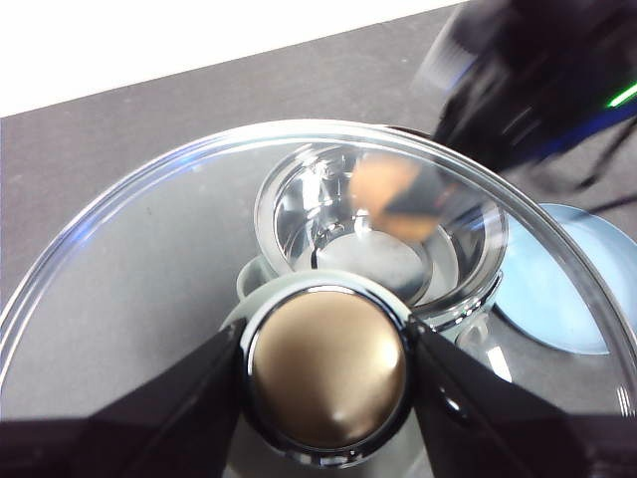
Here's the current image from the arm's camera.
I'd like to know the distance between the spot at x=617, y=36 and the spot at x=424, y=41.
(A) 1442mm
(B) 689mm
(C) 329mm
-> (B)
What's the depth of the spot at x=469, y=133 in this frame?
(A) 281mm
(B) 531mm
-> (A)
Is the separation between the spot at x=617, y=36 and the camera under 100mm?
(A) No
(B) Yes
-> (A)
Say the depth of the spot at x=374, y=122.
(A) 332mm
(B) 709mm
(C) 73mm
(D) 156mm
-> (B)
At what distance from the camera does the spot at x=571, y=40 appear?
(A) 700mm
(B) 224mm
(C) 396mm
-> (B)
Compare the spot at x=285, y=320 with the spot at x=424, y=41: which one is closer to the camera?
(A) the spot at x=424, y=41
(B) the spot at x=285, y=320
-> (B)
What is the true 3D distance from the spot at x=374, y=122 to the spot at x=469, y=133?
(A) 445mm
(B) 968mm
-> (A)
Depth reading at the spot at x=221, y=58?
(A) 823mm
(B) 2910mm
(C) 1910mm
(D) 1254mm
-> (A)
